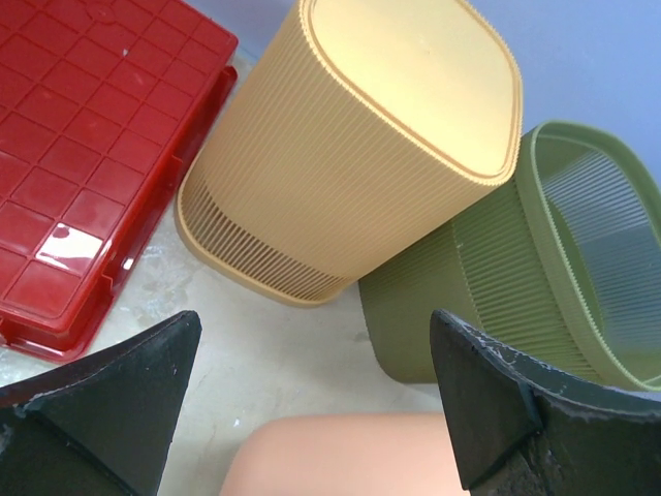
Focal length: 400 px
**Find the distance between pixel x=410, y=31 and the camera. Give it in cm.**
About 29.7 centimetres from the camera.

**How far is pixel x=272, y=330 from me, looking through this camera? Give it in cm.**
Close to 48.3 centimetres.

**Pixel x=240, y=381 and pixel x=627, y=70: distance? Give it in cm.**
I'd say 63.3 centimetres.

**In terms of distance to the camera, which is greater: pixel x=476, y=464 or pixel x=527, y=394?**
Pixel x=476, y=464 is further.

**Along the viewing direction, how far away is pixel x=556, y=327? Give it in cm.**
Approximately 33.2 centimetres.

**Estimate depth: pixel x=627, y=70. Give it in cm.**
The depth is 53.0 centimetres.

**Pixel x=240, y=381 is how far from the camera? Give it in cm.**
44.4 centimetres or so.

